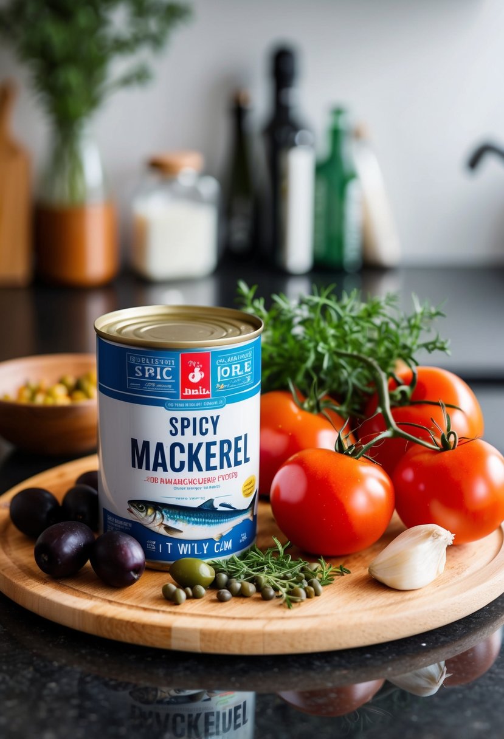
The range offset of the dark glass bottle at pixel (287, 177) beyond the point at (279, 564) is 74 cm.
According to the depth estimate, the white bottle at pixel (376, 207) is 181 cm from the camera.
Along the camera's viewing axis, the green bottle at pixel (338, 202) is 178 cm out.
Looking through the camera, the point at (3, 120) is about 173 cm away.
